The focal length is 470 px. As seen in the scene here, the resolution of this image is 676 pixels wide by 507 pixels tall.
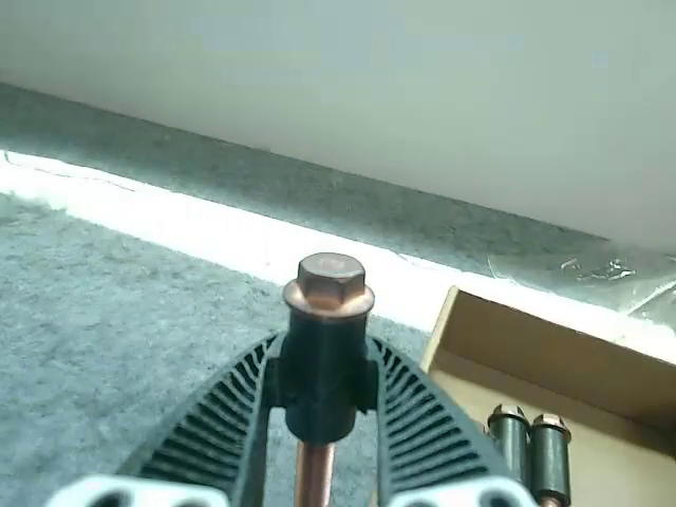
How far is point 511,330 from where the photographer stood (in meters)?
0.269

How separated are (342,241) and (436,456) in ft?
0.976

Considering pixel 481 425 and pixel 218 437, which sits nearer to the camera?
pixel 218 437

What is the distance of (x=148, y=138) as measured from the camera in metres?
0.468

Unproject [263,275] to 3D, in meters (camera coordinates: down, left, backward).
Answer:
(0.014, 0.060, -0.328)

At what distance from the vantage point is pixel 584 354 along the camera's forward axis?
26.1cm

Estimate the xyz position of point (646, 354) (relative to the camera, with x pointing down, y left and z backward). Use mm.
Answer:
(52, -155, -249)

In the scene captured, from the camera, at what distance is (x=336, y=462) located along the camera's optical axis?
226 mm

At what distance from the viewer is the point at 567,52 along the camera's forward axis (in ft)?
1.248

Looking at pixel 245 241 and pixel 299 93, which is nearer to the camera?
pixel 245 241

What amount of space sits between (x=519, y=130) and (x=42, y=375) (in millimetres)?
391

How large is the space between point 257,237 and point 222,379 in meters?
0.268

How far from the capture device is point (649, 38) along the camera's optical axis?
1.185 feet

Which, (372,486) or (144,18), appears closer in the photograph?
(372,486)

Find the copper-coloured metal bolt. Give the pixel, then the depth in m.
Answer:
[329, 284], 0.103 m

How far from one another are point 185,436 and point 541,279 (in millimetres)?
340

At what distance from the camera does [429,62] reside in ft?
1.346

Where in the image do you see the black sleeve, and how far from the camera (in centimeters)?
(320, 406), 11.3 centimeters

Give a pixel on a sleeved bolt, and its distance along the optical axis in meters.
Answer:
(326, 355), 0.107 meters

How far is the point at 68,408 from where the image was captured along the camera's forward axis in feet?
0.742
